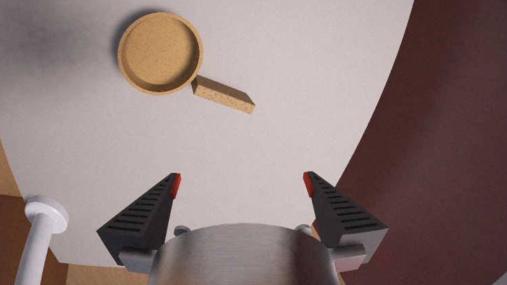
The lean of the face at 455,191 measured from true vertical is 0°.
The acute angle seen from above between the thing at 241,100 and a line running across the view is 29°.
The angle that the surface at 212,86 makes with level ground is 89°.
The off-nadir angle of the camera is 39°.
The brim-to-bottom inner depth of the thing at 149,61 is 2.2 centimetres.
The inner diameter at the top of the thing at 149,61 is 8.4 centimetres.
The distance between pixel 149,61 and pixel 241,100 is 11.6 centimetres.
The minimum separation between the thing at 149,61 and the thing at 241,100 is 0.4 centimetres.
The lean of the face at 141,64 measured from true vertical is 90°.
